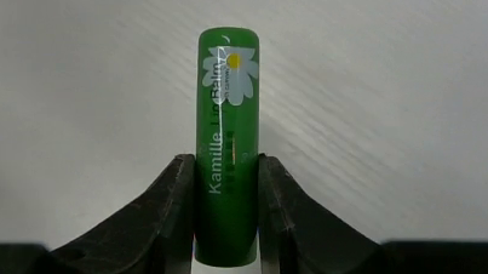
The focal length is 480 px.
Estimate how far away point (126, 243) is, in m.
0.080
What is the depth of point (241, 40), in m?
0.137
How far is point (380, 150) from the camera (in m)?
0.206
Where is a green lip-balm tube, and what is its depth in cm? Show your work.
Position in the image: (228, 137)
Opposite edges: (227, 27), (227, 267)
Size in pixels = 267 - 27 = 240 px
True size ≈ 6.8 cm
Distance from the camera = focal length · true size / size in pixels = 480 · 6.8 / 240 = 13.6 cm
